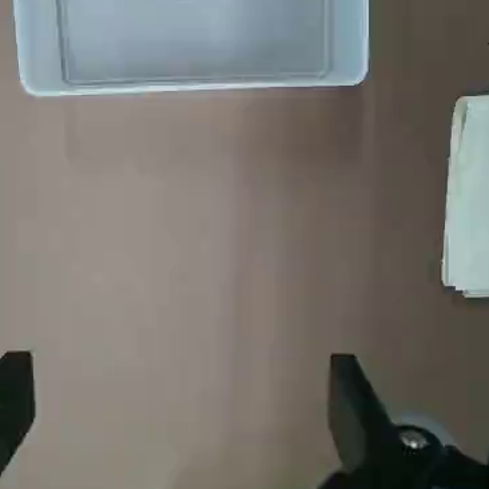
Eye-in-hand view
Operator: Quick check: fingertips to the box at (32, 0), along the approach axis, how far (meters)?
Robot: About 0.366 meters.
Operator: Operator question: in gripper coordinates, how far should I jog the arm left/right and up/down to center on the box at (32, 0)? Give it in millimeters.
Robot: Left 171 millimeters / up 193 millimeters.
